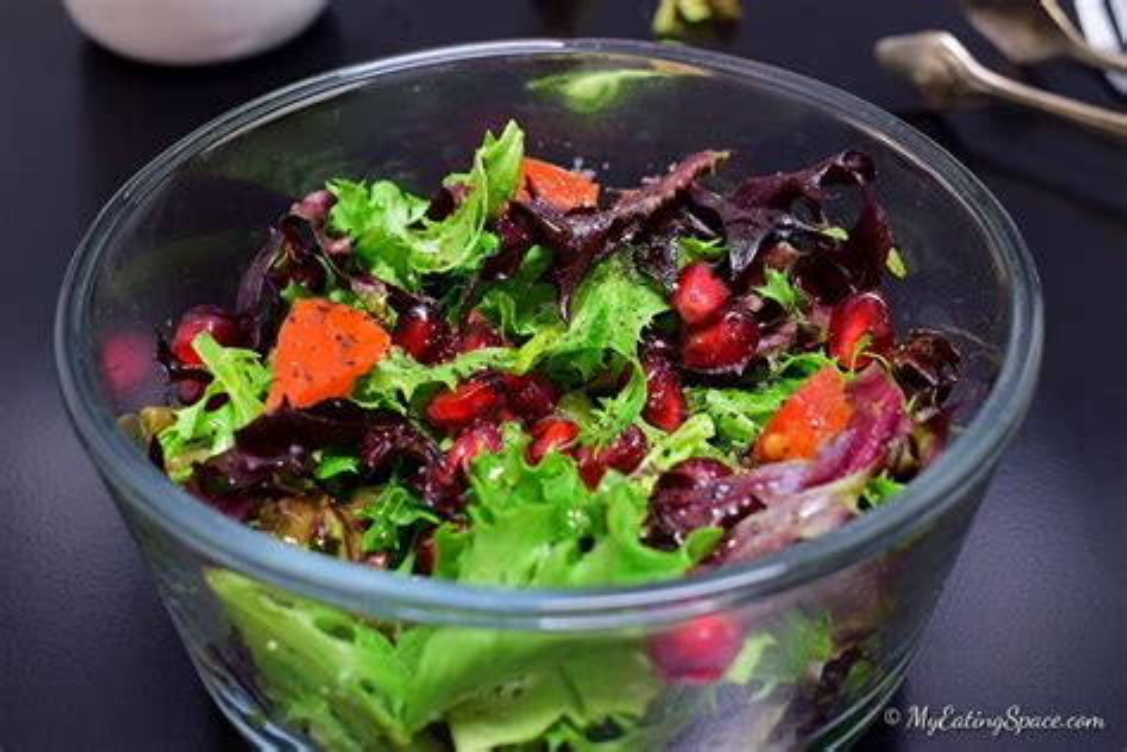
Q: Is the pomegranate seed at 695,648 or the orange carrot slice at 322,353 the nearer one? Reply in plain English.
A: From the camera's viewpoint, the closer of the pomegranate seed at 695,648 and the orange carrot slice at 322,353 is the pomegranate seed.
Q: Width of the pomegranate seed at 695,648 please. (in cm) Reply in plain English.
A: The physical width of the pomegranate seed at 695,648 comes out to 0.9cm.
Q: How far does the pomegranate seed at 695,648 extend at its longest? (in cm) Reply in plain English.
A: Lengthwise, the pomegranate seed at 695,648 comes in at around 1.4cm.
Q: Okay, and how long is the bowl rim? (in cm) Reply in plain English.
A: At its longest, the bowl rim measures roughly 15.1cm.
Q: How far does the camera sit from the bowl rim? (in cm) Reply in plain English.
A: The camera depth at the bowl rim is 35.9cm.
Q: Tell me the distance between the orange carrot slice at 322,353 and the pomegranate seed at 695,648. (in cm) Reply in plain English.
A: The Euclidean distance from the orange carrot slice at 322,353 to the pomegranate seed at 695,648 measures 10.9cm.
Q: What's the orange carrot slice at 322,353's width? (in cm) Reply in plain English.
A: The orange carrot slice at 322,353 is approximately 1.8cm in width.
